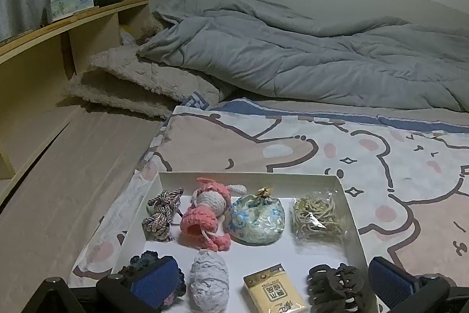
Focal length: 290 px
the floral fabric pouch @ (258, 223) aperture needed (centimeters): 9.2
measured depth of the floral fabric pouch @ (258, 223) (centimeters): 41.9
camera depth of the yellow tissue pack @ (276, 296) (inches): 12.8
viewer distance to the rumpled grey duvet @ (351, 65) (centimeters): 85.9
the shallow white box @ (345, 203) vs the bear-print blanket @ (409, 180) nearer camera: shallow white box
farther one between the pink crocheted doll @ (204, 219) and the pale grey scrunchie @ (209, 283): pink crocheted doll
